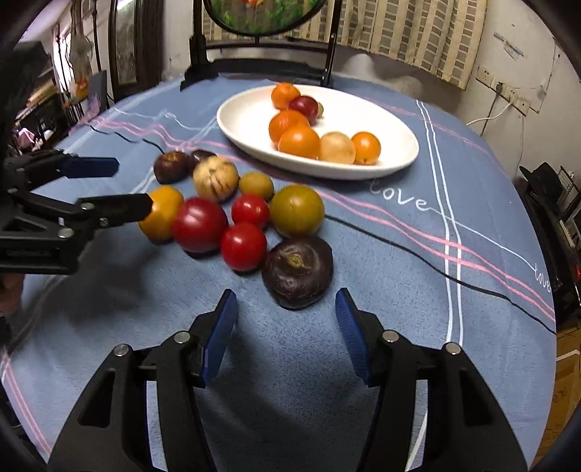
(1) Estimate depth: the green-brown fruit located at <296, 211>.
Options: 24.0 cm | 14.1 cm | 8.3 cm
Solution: 14.1 cm
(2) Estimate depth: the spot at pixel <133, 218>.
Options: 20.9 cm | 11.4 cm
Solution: 11.4 cm
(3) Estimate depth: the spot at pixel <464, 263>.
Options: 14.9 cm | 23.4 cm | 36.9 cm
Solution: 14.9 cm
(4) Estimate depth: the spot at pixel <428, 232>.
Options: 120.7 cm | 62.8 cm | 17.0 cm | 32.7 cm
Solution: 17.0 cm
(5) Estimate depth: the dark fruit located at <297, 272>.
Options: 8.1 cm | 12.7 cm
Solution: 12.7 cm
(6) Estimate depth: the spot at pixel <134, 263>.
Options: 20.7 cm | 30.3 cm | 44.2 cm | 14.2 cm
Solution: 14.2 cm
